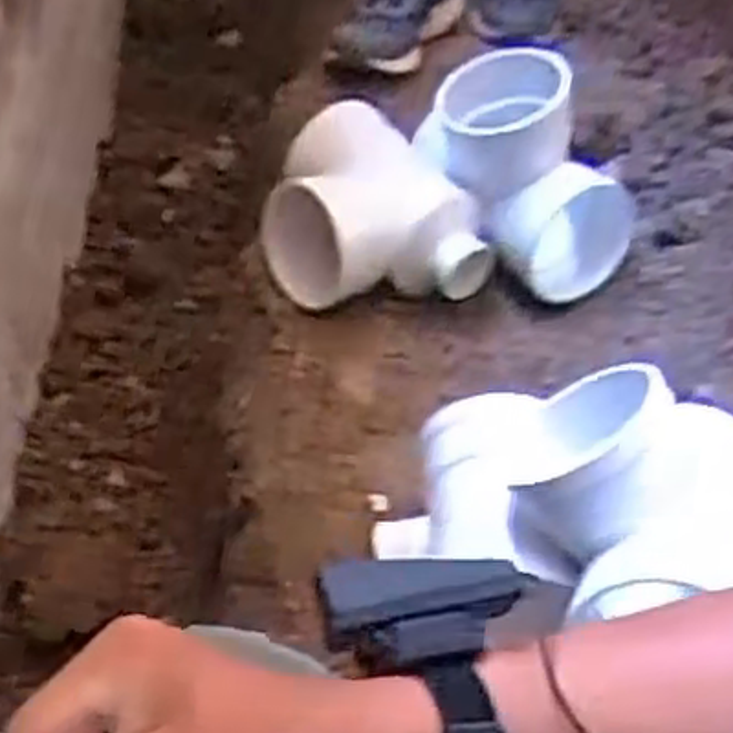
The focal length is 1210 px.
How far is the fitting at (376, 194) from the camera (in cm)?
116.2
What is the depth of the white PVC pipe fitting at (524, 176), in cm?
115.3
